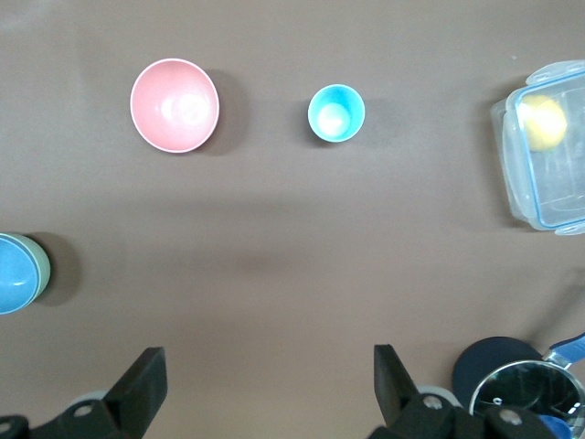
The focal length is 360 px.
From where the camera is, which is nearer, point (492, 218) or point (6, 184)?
point (492, 218)

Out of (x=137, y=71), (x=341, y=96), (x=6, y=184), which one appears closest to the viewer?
(x=341, y=96)

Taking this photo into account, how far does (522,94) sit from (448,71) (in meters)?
0.108

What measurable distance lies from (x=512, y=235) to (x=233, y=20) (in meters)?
0.559

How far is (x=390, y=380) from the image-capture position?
0.122m

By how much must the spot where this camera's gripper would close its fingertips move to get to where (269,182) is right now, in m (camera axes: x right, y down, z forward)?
(-0.031, -0.123, 0.419)

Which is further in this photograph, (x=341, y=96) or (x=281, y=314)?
(x=281, y=314)

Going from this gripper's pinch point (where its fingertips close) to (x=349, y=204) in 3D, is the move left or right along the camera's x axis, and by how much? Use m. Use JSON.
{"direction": "right", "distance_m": 0.100}

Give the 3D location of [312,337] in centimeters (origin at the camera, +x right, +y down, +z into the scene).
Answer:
(3.0, 20.6, 62.2)

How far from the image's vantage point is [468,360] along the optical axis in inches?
23.29

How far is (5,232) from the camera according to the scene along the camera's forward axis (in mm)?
621

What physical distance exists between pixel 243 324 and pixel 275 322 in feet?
0.189

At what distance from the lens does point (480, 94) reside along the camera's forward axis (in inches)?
21.17

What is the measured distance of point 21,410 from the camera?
67.5cm

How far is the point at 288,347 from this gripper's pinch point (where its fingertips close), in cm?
49.4

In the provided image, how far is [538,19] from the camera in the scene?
514mm

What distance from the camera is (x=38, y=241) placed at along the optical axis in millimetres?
628

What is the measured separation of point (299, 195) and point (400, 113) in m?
0.204

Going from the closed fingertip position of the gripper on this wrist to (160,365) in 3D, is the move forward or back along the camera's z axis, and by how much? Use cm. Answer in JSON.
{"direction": "back", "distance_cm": 1.9}

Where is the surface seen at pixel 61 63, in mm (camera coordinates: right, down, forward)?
(-380, -257, 571)

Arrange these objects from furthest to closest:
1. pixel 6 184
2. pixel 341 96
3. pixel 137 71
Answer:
pixel 6 184 > pixel 137 71 > pixel 341 96

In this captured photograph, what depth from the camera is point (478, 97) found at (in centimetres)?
53.8

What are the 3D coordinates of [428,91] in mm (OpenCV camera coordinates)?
(205, -200, 542)

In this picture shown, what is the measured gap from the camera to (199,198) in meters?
0.595

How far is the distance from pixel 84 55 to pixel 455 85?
1.938 ft

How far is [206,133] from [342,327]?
39.6 cm

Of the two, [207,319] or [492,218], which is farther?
[207,319]
